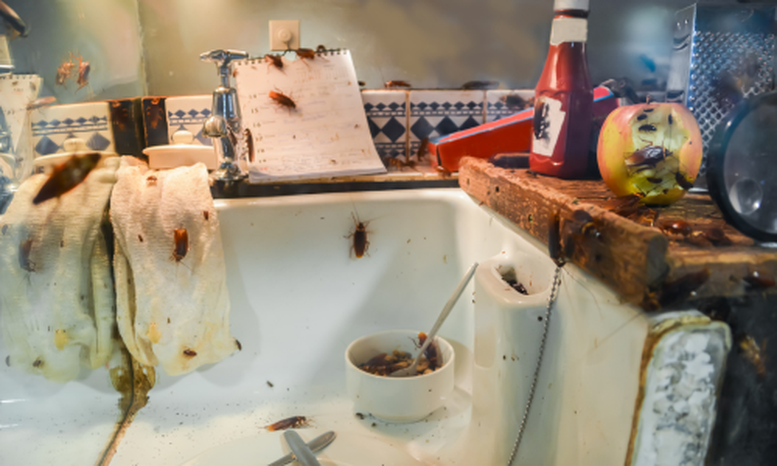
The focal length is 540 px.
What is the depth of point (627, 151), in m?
0.386
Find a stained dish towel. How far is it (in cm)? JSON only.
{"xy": [170, 269], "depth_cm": 55.0}
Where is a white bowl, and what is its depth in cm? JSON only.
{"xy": [392, 389], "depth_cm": 52.1}
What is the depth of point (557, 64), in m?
0.461
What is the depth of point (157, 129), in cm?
73.8
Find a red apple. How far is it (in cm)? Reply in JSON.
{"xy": [650, 151], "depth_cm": 37.7}
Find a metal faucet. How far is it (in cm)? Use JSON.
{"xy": [224, 115], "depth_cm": 64.0}
